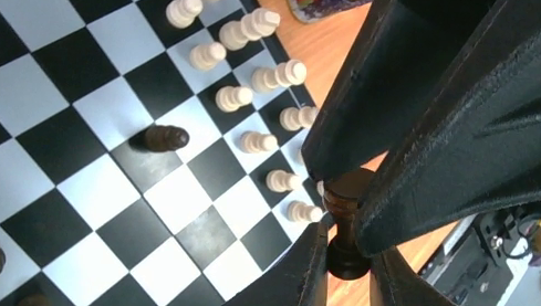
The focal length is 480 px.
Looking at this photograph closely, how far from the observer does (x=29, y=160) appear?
0.889 ft

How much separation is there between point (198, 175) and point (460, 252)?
0.306 metres

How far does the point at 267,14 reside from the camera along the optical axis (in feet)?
0.933

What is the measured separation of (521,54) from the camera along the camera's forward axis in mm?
78

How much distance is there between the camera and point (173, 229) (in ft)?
1.009

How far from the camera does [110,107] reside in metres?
0.292

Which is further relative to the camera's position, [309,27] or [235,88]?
[309,27]

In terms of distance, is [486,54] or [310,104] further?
[310,104]

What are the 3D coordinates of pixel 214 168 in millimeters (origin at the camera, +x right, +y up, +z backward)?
(-35, -10, -323)

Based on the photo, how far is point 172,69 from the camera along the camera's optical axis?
31.1 cm

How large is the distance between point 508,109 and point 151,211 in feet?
0.806

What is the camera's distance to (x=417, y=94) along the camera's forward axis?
11.9 centimetres

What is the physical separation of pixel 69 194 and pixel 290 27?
19.9cm

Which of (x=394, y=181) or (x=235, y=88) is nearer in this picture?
(x=394, y=181)

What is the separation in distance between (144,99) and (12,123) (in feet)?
0.222

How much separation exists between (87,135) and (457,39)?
226mm

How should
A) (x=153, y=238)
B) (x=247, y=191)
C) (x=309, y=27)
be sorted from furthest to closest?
(x=309, y=27), (x=247, y=191), (x=153, y=238)

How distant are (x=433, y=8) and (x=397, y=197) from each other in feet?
0.149

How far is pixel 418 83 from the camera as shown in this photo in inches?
4.63

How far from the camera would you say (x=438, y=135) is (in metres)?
0.089

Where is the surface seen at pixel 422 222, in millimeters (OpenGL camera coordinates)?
(33, -15, -101)

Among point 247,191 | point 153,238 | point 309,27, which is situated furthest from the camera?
point 309,27

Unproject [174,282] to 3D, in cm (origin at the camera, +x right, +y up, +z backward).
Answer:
(-5.8, -8.1, -30.7)
